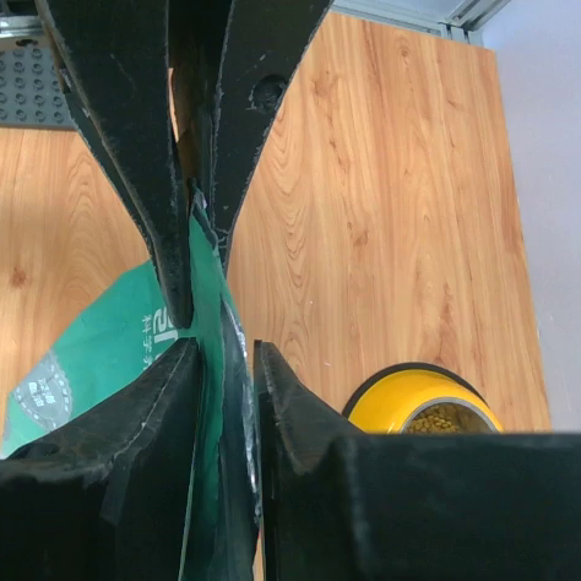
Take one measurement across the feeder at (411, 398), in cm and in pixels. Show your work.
True size ≈ 13.5 cm
Endpoints: (352, 398), (482, 398)
Size in the image = 482 - 352 = 130 px
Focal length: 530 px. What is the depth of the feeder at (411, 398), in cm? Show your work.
Depth = focal length * true size / size in the image = 530 * 13.5 / 130 = 55.0 cm
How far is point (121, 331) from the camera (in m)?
0.202
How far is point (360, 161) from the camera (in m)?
0.604
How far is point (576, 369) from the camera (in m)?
0.592
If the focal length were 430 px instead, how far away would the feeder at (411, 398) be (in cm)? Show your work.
Depth = focal length * true size / size in the image = 430 * 13.5 / 130 = 44.7 cm
